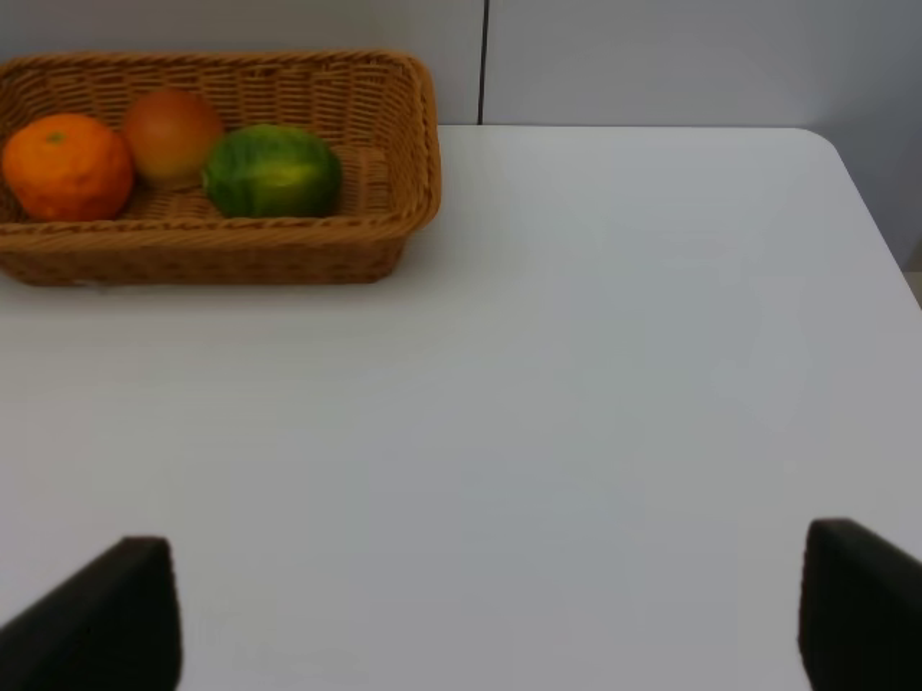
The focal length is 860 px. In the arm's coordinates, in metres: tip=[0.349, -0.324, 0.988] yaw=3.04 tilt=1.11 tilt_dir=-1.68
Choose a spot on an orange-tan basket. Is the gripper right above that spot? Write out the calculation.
Orange-tan basket: pixel (218, 258)
Where the gripper would land: below the image
Offset right in the image ≈ -0.142 m
Offset up in the image ≈ 0.320 m
Image right, in the arm's axes = (cos(yaw), sin(yaw)) = (cos(3.04), sin(3.04)) = (-0.995, 0.101)
Image up, in the arm's axes = (-sin(yaw), cos(yaw)) = (-0.101, -0.995)
Move = offset right × image right + offset up × image up = -0.142 × (-0.995, 0.101) + 0.320 × (-0.101, -0.995) = (0.109, -0.333) m
Goal = tip + move = (0.349, -0.324) + (0.109, -0.333) = (0.458, -0.657) m
Length of the move = √(0.109² + (-0.333)²) = 0.350 m
Lined up (within 0.02 m)? 0.350 ≥ 0.02, so no
